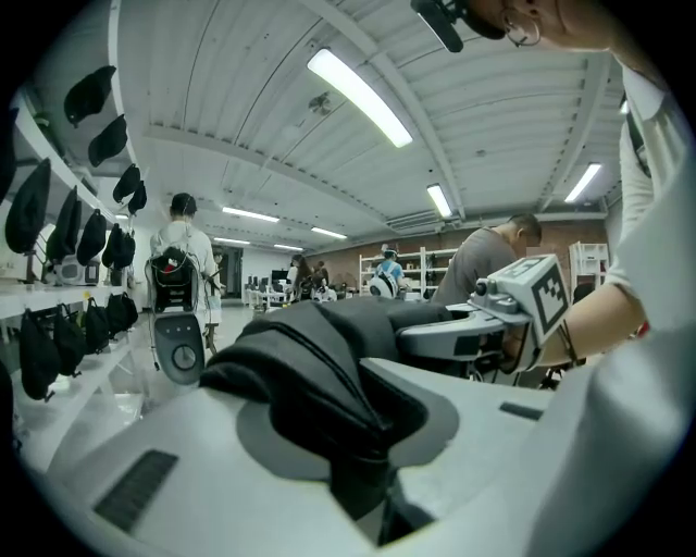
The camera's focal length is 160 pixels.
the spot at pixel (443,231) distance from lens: 3.7 m
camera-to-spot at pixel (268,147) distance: 1.7 m
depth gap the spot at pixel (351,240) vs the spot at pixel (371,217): 0.9 m
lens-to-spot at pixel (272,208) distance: 3.5 m
